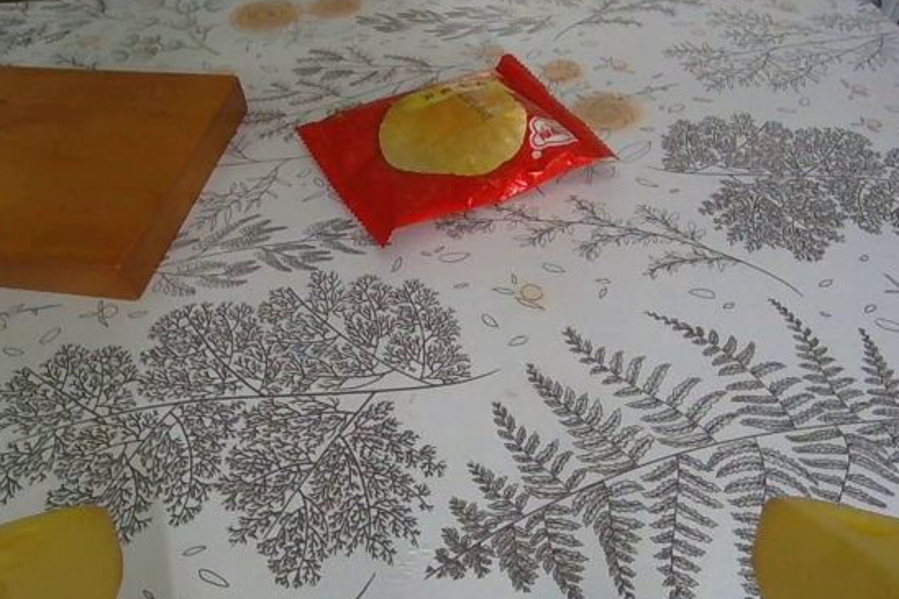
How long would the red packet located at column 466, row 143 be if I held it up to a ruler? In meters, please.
Roughly 0.103 m.

